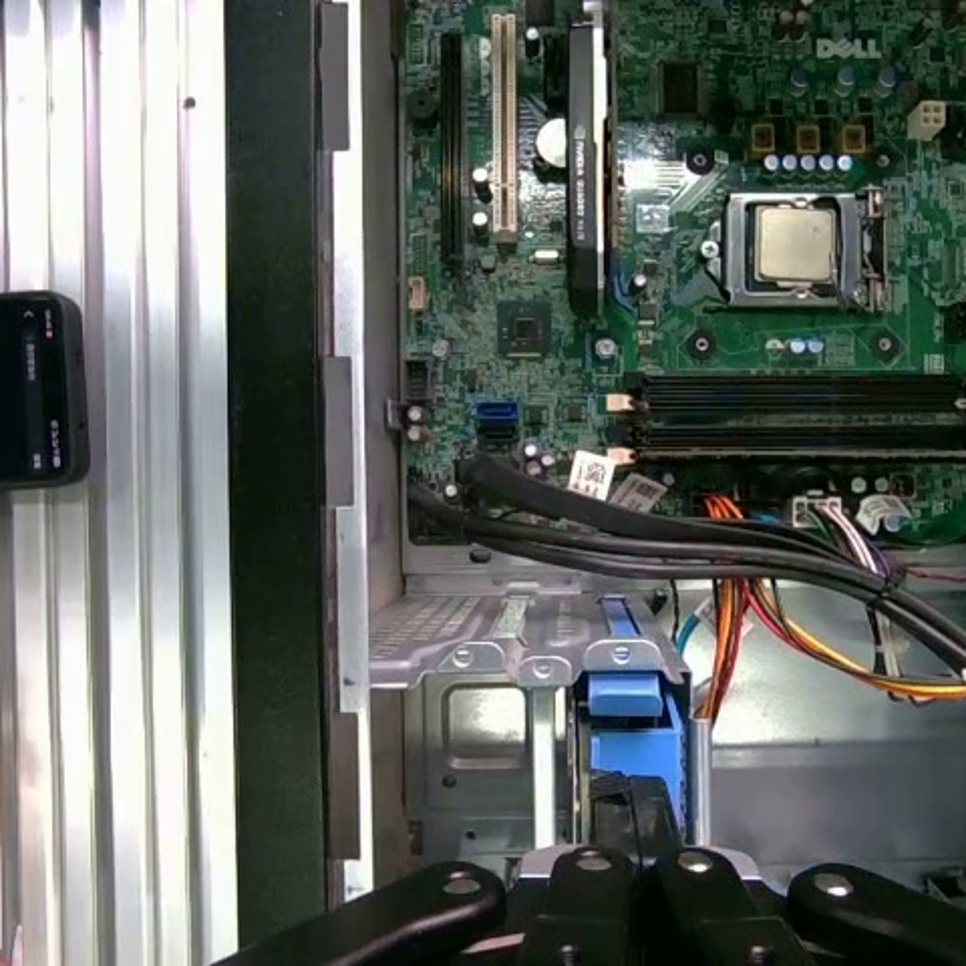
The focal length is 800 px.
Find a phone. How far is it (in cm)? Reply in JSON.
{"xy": [9, 395], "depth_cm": 31.9}
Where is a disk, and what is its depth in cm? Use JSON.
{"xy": [622, 685], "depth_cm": 17.9}
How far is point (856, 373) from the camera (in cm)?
32.0
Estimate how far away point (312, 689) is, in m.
0.16
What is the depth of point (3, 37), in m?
0.33
